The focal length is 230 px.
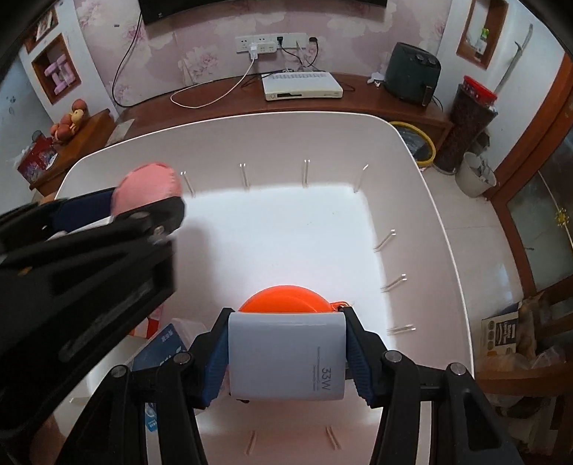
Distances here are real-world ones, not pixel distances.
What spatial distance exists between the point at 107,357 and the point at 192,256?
0.138 meters

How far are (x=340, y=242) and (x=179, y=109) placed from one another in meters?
1.008

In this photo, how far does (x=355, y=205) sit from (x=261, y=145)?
108 millimetres

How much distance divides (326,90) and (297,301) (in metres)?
0.934

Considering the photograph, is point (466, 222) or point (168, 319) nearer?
point (168, 319)

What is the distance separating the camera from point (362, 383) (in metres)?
0.068

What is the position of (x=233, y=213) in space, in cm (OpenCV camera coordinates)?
(-5.1, -1.9, 21.7)

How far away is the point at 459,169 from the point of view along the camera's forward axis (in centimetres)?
106.7

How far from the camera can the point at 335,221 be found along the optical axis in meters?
0.212

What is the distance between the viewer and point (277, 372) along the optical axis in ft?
0.295

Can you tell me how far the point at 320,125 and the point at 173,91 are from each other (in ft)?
4.033

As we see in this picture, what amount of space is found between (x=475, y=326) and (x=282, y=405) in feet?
3.635

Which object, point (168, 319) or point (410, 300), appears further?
point (168, 319)

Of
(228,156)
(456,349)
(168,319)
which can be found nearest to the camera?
(456,349)

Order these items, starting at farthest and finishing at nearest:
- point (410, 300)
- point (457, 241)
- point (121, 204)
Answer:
point (457, 241) > point (410, 300) > point (121, 204)

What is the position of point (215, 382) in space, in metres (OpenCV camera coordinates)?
(-0.028, 0.057, 0.071)

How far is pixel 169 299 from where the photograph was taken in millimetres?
176

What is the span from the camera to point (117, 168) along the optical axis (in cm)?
17.6

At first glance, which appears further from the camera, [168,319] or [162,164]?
[168,319]

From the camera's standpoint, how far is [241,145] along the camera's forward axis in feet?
0.604

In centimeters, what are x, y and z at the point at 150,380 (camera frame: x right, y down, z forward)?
(-4.9, 5.2, 5.9)

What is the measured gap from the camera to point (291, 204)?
221 mm

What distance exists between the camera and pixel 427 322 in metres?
0.118
